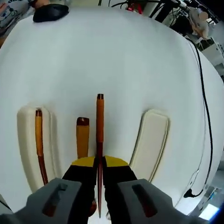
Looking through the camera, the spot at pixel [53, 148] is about 108mm away.
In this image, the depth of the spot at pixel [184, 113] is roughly 163mm.
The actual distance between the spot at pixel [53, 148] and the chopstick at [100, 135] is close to 65mm.
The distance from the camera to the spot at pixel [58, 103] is 115mm.
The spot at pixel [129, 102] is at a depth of 136mm.
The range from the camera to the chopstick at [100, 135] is 119mm.
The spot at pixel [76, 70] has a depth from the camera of 122mm.
